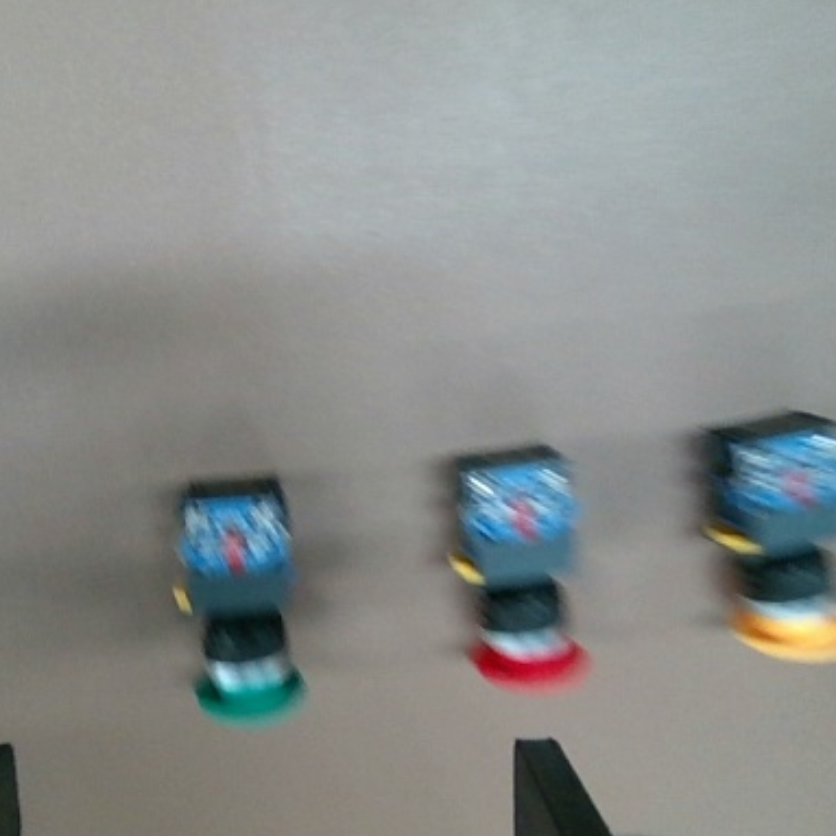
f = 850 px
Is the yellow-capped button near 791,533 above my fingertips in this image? yes
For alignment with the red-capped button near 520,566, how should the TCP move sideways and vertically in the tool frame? right by 7.5 cm and up by 1.0 cm
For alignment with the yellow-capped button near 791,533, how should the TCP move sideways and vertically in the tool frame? right by 16.2 cm and up by 2.0 cm
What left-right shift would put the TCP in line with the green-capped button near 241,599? left by 1.4 cm
